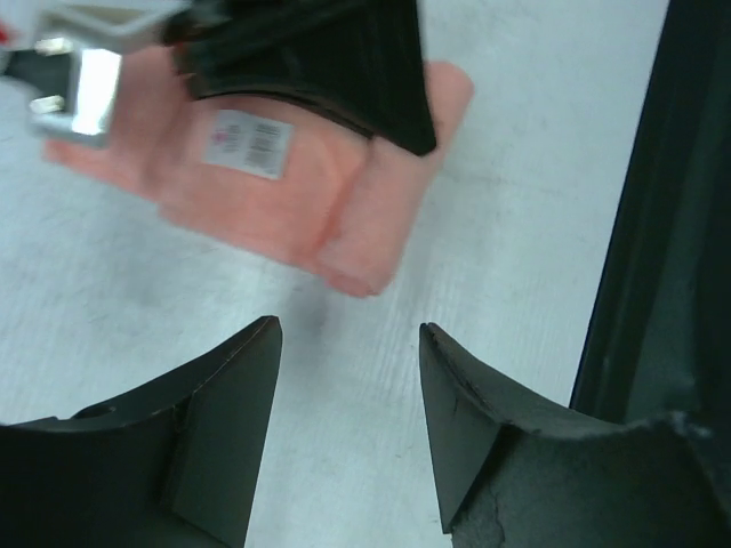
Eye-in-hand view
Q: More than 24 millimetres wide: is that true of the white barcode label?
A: Yes.
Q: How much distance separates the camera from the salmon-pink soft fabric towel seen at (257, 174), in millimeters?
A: About 222 millimetres.
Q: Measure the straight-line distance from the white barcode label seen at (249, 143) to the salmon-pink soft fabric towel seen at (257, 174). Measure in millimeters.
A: About 15 millimetres.
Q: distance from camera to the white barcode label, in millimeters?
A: About 221 millimetres.
